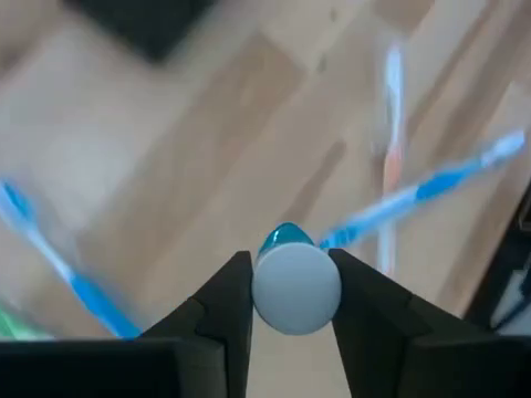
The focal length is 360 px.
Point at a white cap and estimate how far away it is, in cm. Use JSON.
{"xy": [295, 278], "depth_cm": 8.8}
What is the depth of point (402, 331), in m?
0.06
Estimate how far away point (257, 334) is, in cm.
21.2
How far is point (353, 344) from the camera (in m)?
0.08
